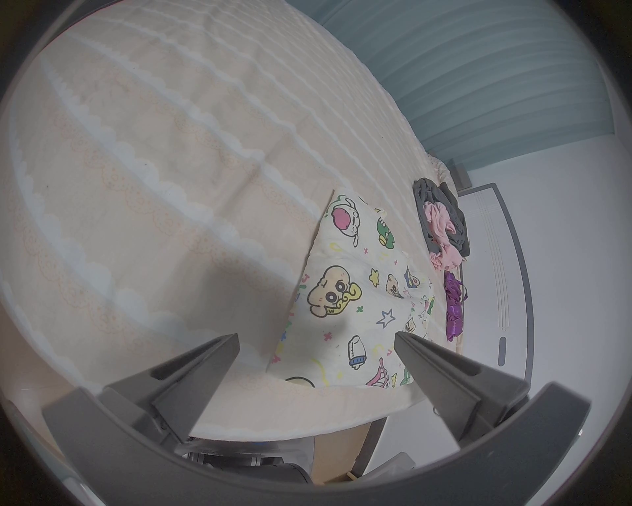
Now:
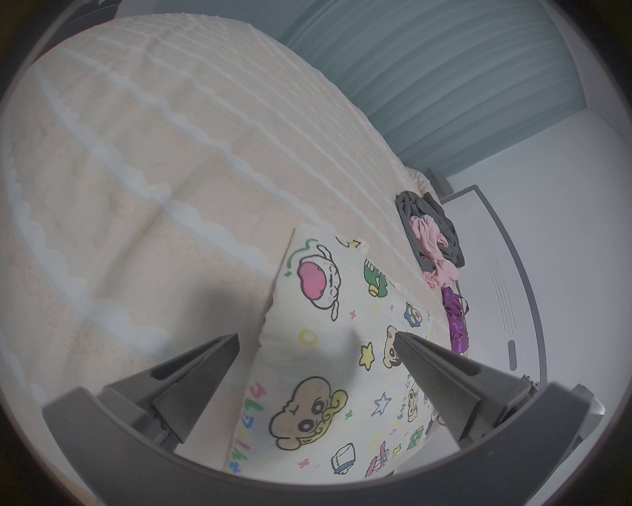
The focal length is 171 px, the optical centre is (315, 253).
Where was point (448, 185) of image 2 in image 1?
[467, 178]
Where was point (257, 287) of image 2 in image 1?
[312, 225]
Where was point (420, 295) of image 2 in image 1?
[424, 269]
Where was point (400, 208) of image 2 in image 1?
[416, 193]
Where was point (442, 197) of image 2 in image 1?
[461, 190]
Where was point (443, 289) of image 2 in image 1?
[446, 272]
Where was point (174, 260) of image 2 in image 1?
[268, 200]
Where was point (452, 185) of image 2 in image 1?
[472, 179]
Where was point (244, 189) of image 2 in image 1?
[306, 161]
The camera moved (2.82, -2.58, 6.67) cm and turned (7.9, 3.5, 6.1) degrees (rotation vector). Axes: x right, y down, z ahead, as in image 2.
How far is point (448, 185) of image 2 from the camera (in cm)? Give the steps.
Match in image 1: (467, 178)
Lens distortion: too large to triangulate
Estimated depth ≈ 125.2 cm
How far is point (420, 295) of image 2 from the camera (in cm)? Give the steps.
Match in image 1: (424, 269)
Lens distortion: too large to triangulate
Estimated depth ≈ 35.2 cm
